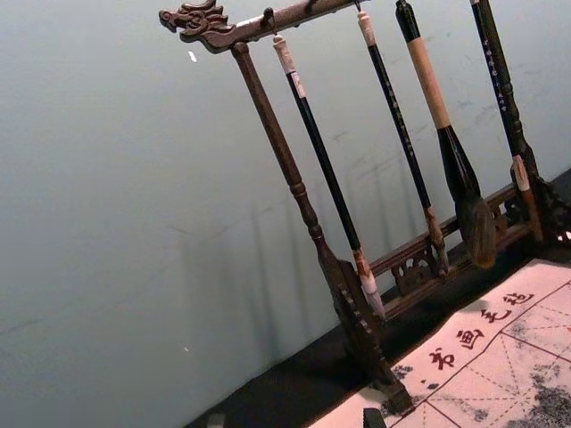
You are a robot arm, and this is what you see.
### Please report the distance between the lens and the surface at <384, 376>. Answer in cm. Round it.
roughly 23 centimeters

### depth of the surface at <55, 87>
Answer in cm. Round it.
roughly 27 centimeters

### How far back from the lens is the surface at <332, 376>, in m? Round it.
roughly 0.27 meters

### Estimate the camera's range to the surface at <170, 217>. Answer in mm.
roughly 295 millimeters

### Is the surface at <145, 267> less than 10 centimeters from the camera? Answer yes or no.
no

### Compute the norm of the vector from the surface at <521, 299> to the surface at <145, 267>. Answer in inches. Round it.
roughly 11 inches

